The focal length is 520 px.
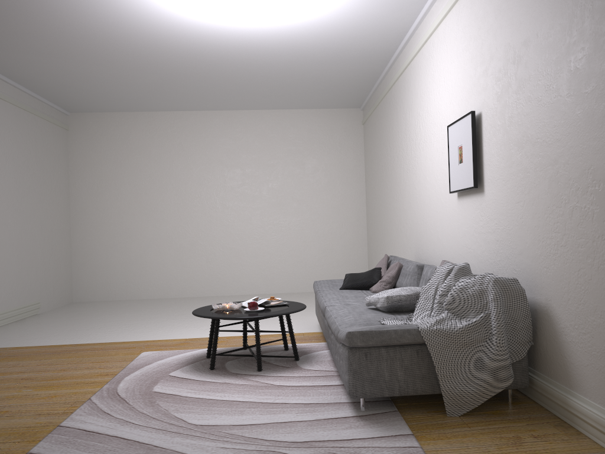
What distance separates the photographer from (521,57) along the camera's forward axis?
3.20 m

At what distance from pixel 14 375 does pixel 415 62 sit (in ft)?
15.7

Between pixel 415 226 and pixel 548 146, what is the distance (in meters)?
3.03

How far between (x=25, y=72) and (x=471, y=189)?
230 inches

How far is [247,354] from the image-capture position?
14.4 feet

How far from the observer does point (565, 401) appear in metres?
2.77

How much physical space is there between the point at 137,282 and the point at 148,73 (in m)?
3.75

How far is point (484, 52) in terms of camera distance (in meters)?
3.78

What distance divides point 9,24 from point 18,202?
2779 millimetres

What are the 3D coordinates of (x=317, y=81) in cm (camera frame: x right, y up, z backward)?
(-9, 210, -751)

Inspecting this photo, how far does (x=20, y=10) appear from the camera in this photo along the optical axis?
15.9 feet

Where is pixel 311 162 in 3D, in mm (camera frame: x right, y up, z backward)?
(-218, 1148, -9207)

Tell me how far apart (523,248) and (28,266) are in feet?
22.3

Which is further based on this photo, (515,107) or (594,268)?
(515,107)

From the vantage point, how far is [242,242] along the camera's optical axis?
9.11 m

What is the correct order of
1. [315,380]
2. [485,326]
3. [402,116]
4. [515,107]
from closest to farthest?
[485,326] < [515,107] < [315,380] < [402,116]

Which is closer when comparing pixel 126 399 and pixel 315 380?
pixel 126 399

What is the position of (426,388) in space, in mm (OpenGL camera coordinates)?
(597, -925, -3017)

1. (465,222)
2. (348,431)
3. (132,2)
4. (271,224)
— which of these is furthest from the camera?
(271,224)

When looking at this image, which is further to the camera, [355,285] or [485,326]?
[355,285]

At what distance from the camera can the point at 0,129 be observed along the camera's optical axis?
6.74 metres

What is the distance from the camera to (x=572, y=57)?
2.65 metres

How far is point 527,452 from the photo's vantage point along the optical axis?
2.45 meters
